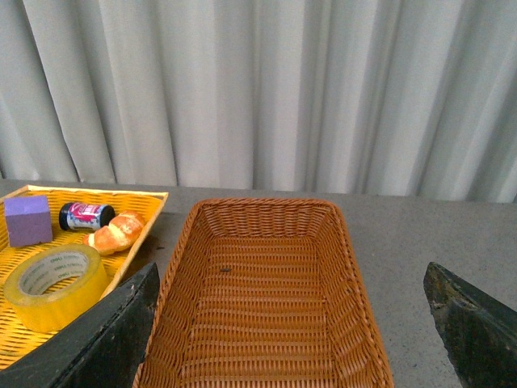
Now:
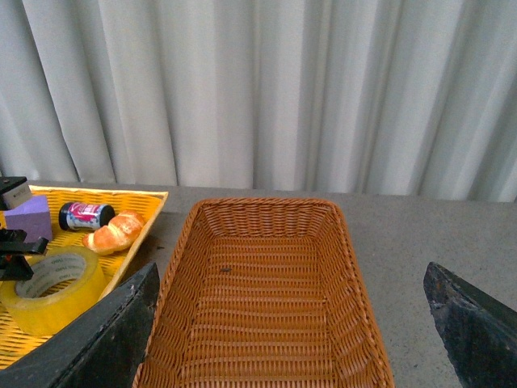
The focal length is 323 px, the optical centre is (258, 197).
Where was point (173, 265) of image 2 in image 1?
[173, 265]
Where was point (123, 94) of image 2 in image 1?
[124, 95]
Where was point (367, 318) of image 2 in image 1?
[366, 317]
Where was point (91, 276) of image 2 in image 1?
[92, 276]
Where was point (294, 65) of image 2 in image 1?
[294, 65]
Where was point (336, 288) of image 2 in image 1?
[336, 289]
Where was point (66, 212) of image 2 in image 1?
[66, 213]
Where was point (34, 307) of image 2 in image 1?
[35, 307]
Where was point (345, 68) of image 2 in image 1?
[344, 69]
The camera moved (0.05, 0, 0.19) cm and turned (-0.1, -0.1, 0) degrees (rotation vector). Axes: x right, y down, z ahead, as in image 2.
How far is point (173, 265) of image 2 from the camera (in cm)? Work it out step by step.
Match in image 1: (173, 265)
Lens distortion: small
Without the rotation = (173, 265) rotated by (0.1, 0.1, 0) degrees = (174, 264)
Disparity in x = 174 - 173 = 1 px, too small to triangulate
Depth by eye ≈ 41.1 cm
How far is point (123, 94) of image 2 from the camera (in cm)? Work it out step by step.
Match in image 1: (124, 95)
Lens distortion: small
Without the rotation = (124, 95) rotated by (0.1, 0.1, 0) degrees = (125, 94)
Disparity in x = 125 - 123 = 2 px, too small to triangulate
Depth by eye ≈ 60.6 cm
